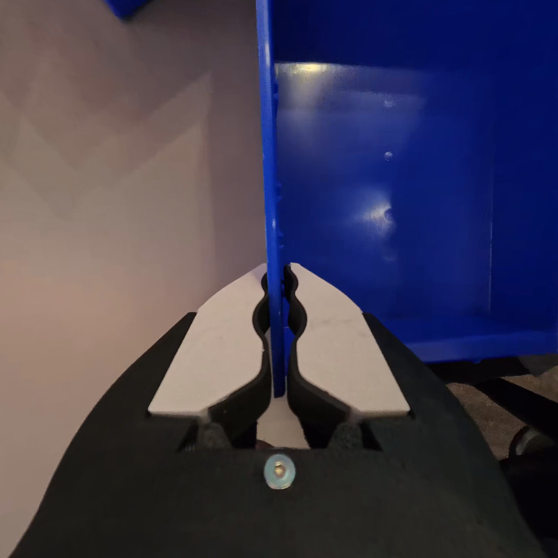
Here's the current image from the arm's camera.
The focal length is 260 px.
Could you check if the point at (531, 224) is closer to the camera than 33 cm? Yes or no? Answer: yes
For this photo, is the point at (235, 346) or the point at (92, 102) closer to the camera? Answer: The point at (235, 346) is nearer the lens.
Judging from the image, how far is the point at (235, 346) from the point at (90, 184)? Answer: Roughly 18.1 cm in a straight line.
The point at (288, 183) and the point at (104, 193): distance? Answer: Somewhere around 13.1 cm.
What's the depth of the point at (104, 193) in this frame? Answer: 18.8 cm or so.
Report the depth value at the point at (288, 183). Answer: Estimated at 19.6 cm.
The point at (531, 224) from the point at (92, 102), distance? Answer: About 31.8 cm.
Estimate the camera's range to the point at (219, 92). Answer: Somewhere near 19.5 cm.
